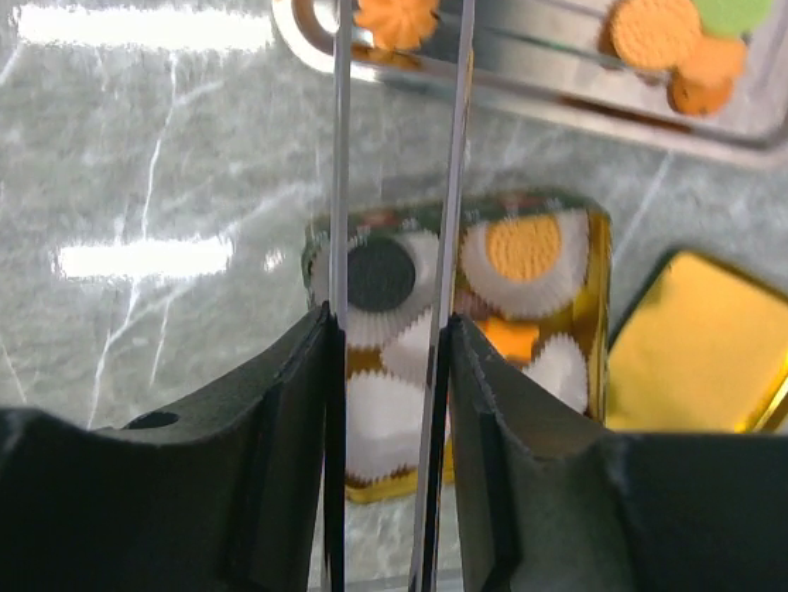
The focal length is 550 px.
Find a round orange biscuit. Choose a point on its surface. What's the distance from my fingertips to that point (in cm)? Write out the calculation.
Where the fingertips would meet: pixel (394, 322), depth ~ 14.9 cm
Round orange biscuit: pixel (654, 27), depth ~ 30.8 cm
Forward = object depth - fingertip depth = 30.8 - 14.9 = 15.9 cm
Right of the fingertips ~ 14.0 cm
Down from the fingertips ~ -14.6 cm
Straight-line distance = sqrt(forward**2 + right**2 + down**2) = sqrt(15.9**2 + 14.0**2 + (-14.6)**2) = 25.7 cm
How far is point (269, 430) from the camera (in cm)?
7.8
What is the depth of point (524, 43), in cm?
31.7
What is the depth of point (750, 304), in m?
0.407
